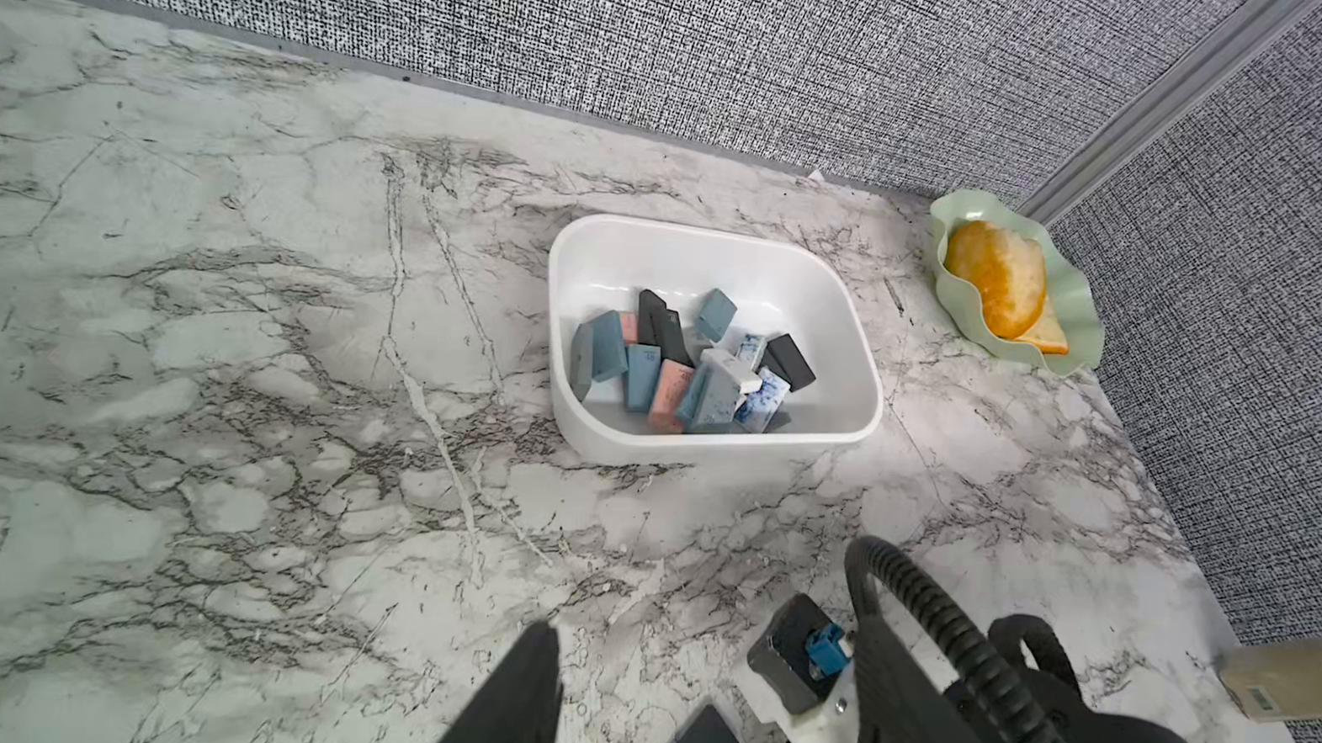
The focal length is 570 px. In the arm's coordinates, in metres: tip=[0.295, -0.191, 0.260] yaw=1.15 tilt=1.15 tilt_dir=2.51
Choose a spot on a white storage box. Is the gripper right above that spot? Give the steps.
White storage box: at (702, 265)
Going straight down, the gripper lands at: (487, 729)
Error right in the image ≈ 0.099 m
Error up in the image ≈ 0.288 m
Image right, in the arm's axes = (cos(yaw), sin(yaw)) = (cos(1.15), sin(1.15)) = (0.408, 0.913)
Image up, in the arm's axes = (-sin(yaw), cos(yaw)) = (-0.913, 0.408)
Move = error right × image right + error up × image up = 0.099 × (0.408, 0.913) + 0.288 × (-0.913, 0.408) = (-0.223, 0.208) m
New position = tip + move = (0.295, -0.191) + (-0.223, 0.208) = (0.072, 0.017) m
Length of the move = √((-0.223)² + 0.208²) = 0.305 m
Lined up (within 0.02 m)? 0.305 ≥ 0.02, so no
